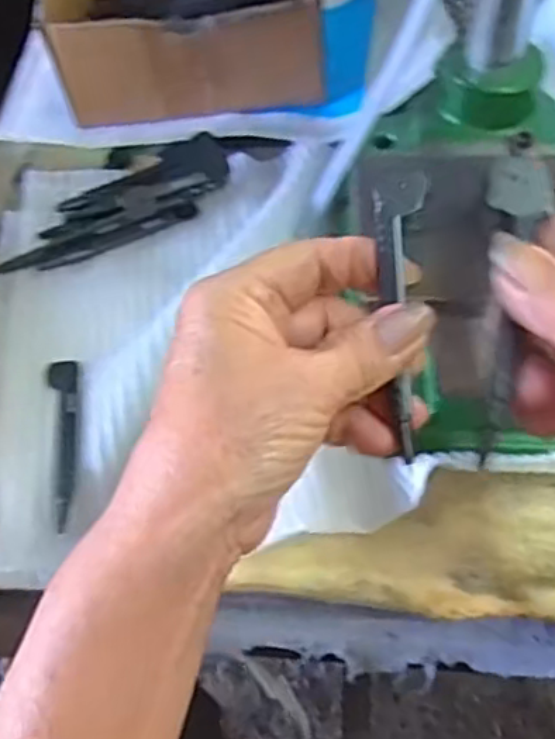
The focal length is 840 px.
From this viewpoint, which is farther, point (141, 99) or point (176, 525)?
point (141, 99)

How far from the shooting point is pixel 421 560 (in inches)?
14.21

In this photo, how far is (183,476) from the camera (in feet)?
0.760

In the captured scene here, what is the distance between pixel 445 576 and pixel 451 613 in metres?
0.017

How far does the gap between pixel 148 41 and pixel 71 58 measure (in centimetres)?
4.6

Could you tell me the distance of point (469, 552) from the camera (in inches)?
14.32

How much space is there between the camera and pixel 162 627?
23.4 centimetres

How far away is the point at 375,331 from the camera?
270 mm

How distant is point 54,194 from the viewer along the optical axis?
0.495 m

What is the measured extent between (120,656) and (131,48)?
0.363 metres

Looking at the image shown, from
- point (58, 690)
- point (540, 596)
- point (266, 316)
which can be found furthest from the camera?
point (540, 596)

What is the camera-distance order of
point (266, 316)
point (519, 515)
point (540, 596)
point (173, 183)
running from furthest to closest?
point (173, 183), point (519, 515), point (540, 596), point (266, 316)

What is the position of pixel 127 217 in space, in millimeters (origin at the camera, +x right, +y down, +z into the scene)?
(-83, -84, 468)

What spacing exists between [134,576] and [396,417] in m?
0.102

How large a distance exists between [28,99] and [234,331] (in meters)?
0.358

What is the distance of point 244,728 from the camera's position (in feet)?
2.704

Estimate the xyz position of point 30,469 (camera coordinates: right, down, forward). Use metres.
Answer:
(-0.114, 0.046, 0.385)

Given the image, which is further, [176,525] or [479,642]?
[479,642]

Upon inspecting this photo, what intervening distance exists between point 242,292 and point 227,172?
0.241 m

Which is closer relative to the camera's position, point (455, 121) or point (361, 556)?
point (361, 556)

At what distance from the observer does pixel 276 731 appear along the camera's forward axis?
81.5 centimetres

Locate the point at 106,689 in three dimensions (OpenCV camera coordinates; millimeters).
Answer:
(-46, 87, 225)

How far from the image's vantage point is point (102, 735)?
224mm
